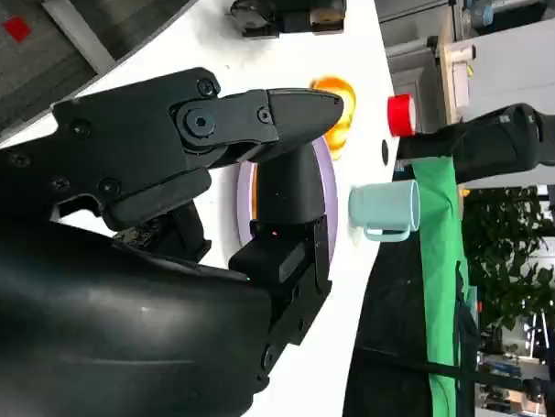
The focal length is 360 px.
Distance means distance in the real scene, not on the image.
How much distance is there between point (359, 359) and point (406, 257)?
309 millimetres

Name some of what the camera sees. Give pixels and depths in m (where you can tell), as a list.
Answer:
- orange bread (348, 94)
- plate (330, 188): 0.433 m

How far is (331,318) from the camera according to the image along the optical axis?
48.9 centimetres

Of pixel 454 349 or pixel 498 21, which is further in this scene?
pixel 498 21

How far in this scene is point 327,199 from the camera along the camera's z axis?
0.433 meters

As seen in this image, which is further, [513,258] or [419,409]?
[513,258]

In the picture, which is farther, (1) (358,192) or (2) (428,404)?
(2) (428,404)

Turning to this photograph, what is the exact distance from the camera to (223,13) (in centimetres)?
30.1

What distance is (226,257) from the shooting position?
291mm

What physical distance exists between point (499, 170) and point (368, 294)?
765 mm

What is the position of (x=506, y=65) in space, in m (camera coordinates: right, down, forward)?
(1.128, -0.704, 1.765)

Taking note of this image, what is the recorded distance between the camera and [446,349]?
84.1 cm

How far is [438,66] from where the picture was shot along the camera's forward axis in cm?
171.1

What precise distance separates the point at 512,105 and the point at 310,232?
1552mm

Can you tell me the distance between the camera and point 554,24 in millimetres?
1616

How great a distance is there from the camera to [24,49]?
775 millimetres

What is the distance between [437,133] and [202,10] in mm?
1374

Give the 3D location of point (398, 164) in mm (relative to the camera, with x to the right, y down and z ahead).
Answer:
(413, -150, 1228)
